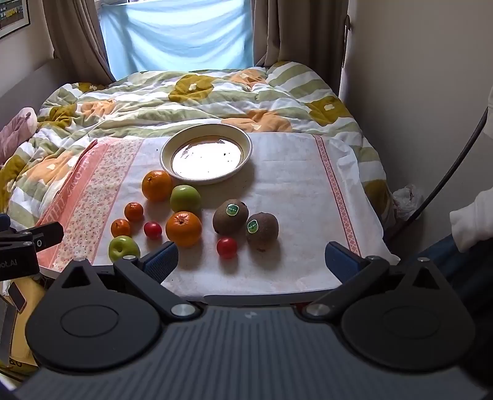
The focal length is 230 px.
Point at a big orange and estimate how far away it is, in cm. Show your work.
Location: (184, 227)
Edges: (169, 218), (199, 239)
Span in the image = sqrt((199 - 169)**2 + (239 - 218)**2) = 37 px
True span ~ 5.7 cm
Depth = focal length * true span / span in the image = 230 * 5.7 / 37 = 35.4 cm
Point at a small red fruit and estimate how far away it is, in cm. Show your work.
Location: (226, 247)
Edges: (216, 248), (237, 248)
Span in the image = 237 - 216 = 21 px
True span ~ 3.1 cm
Depth = focal length * true span / span in the image = 230 * 3.1 / 21 = 34.0 cm
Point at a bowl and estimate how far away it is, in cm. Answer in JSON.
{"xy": [204, 153], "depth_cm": 50.6}
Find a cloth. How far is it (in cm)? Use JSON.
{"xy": [305, 32], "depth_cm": 112.9}
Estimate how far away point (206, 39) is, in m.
1.375
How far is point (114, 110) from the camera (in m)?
1.034
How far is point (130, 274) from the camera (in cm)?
7.3
